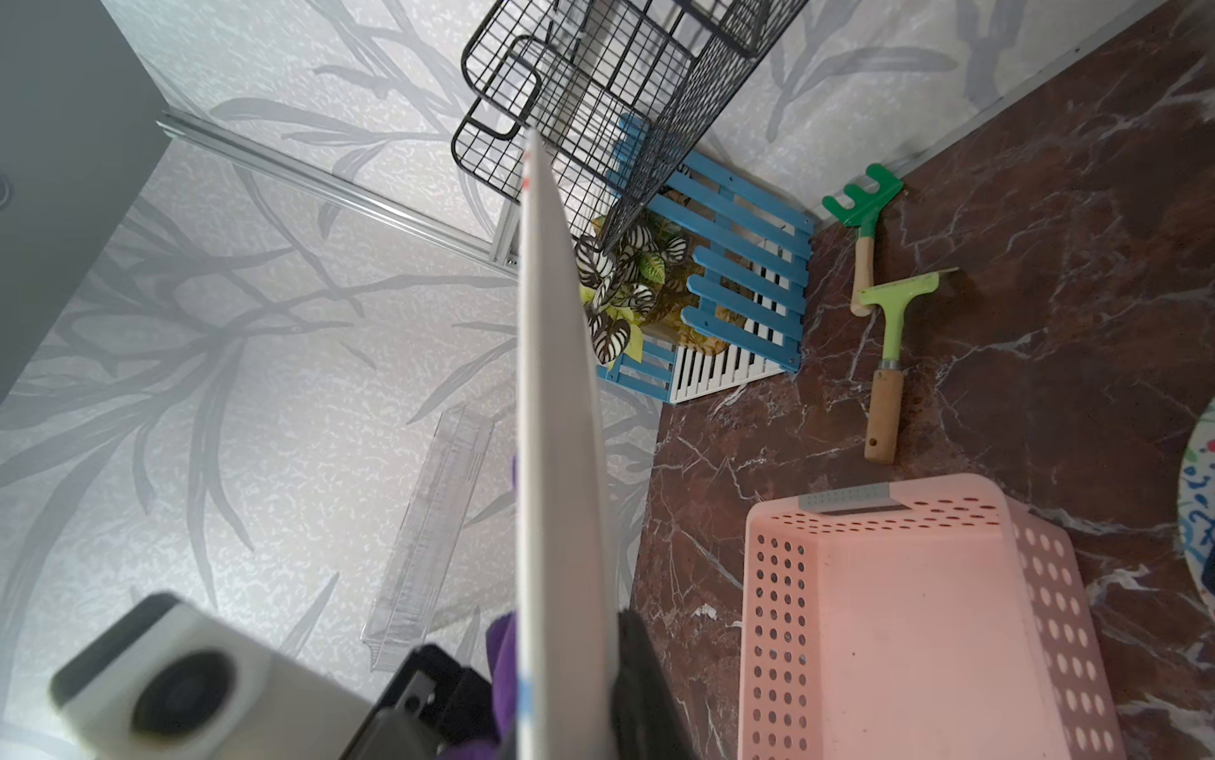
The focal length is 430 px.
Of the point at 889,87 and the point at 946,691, the point at 889,87 is higher.
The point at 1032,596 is 3 inches above the work surface.
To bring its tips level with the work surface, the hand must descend 13 inches.
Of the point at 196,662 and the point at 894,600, the point at 196,662 is higher.
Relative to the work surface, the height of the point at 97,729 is 17 inches.
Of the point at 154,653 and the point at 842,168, the point at 154,653 is higher.
